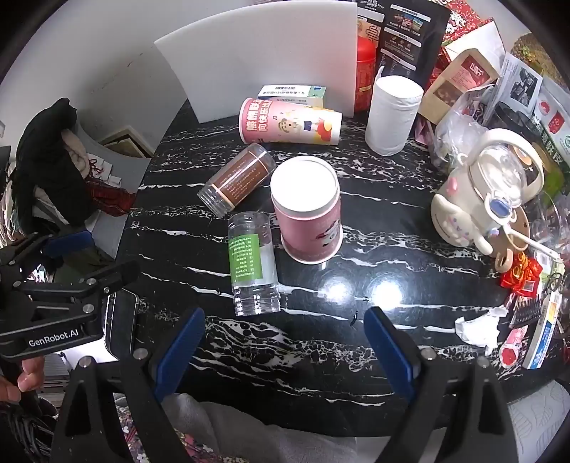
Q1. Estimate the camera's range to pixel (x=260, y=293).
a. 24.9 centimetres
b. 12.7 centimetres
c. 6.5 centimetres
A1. a

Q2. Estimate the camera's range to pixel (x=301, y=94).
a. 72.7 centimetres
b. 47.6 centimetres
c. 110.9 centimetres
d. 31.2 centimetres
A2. d

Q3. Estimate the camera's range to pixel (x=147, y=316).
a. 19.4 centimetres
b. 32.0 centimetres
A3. b

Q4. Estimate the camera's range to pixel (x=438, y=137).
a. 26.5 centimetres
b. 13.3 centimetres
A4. a

